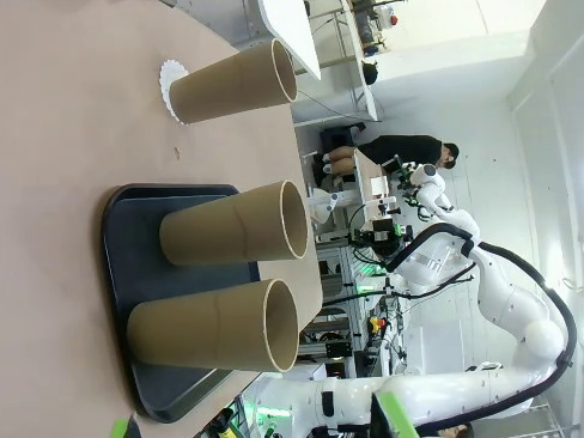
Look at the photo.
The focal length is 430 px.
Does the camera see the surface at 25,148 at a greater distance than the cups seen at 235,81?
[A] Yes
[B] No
[B]
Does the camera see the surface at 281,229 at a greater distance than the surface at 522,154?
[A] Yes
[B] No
[B]
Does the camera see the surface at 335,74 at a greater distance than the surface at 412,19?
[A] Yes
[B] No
[B]
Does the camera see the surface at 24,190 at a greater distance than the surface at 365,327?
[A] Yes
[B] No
[B]
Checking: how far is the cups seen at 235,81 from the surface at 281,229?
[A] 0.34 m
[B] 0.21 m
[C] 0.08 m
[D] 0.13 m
[B]
